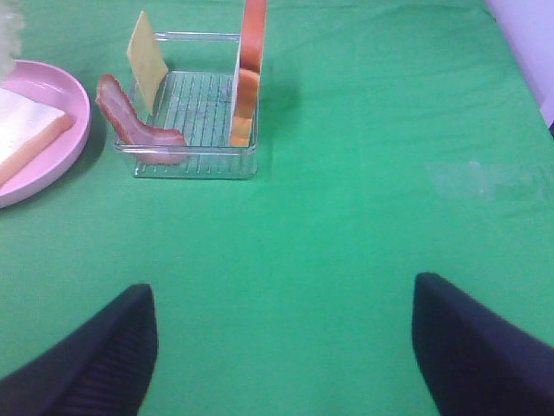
1. As seen in the photo, which lies farther from the camera: the green worktop at (x=351, y=170) or point (x=423, y=370)? Answer in a sentence.
Of the green worktop at (x=351, y=170) and point (x=423, y=370), the more distant from the viewpoint is the green worktop at (x=351, y=170).
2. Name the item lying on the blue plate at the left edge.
The plate is pink, not blue; it holds a bread-like slice.
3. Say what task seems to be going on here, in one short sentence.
A gripper seems to be moving toy-like food pieces between a wire rack and a plate.
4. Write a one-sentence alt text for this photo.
Toy-like food pieces sit in a wire rack and on a plate on a smooth tabletop, with dark gripper fingers in the foreground.
5. Tell me how far it is between the green worktop at (x=351, y=170) and point (x=129, y=222). Roughly is fine. Answer in a sentence.
The direct distance between the green worktop at (x=351, y=170) and point (x=129, y=222) works out to 9 inches.
